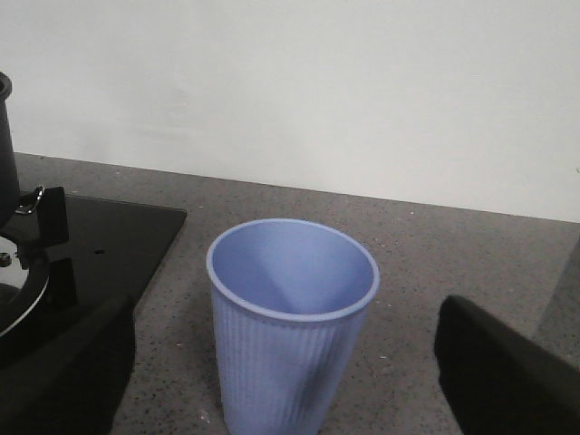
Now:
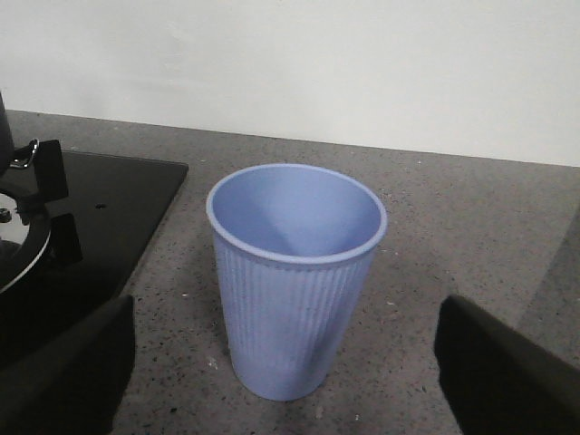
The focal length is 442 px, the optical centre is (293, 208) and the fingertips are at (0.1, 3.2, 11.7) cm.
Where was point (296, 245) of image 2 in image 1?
[291, 301]
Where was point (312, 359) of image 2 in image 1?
[304, 415]
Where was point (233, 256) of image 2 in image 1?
[230, 311]
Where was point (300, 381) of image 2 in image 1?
out of view
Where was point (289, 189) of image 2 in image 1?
[286, 244]
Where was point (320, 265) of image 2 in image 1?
[314, 323]
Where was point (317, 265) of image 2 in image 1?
[312, 323]
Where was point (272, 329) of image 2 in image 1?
[266, 384]
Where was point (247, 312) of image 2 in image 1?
[242, 366]
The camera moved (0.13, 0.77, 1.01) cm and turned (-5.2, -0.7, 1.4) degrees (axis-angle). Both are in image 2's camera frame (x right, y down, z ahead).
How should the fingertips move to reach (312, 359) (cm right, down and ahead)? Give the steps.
Same point in image 1: (304, 415)
Lens distortion: small
Corrected for the turn = (304, 415) rotated by (5.2, 0.7, -1.4) degrees = (313, 368)
Shift in y = 368 - 359 = 9 px, too small to triangulate
Depth: about 21.7 cm
Right of the camera = (x - centre x) * depth / focal length = (312 - 293) * 21.7 / 442 = 0.9 cm
Down from the camera = (y - centre y) * depth / focal length = (359 - 208) * 21.7 / 442 = 7.4 cm
From the fingertips = (right, down, depth) - fingertips = (0.9, 7.4, 21.7) - (0.1, 3.2, 11.7) = (0.8, 4.2, 10.0) cm
Would closing now pinch that exact spot? no
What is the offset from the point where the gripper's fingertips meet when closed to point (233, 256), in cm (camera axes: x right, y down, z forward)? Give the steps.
Same point in image 1: (230, 311)
Lens distortion: small
Corrected for the turn = (230, 311) rotated by (5.2, 0.7, -1.4) degrees = (239, 271)
Shift in y = 271 - 256 = 15 px
Pixels from centre = 271 - 208 = 63 px
Depth = (focal length * move down - pixels from centre * move ahead) / shift = (442 * 0.77 - 63 * 1.01) / 15 = (340.34 - 63.63) / 15 = 276.71 / 15 = 18.4 cm
Right of the camera = (x - centre x) * depth / focal length = (233 - 293) * 18.4 / 442 = -2.5 cm
Down from the camera = (y - centre y) * depth / focal length = (256 - 208) * 18.4 / 442 = 2.0 cm
From the fingertips = (right, down, depth) - fingertips = (-2.5, 2.0, 18.4) - (0.1, 3.2, 11.7) = (-2.6, -1.2, 6.7) cm
Would closing now pinch that exact spot? no
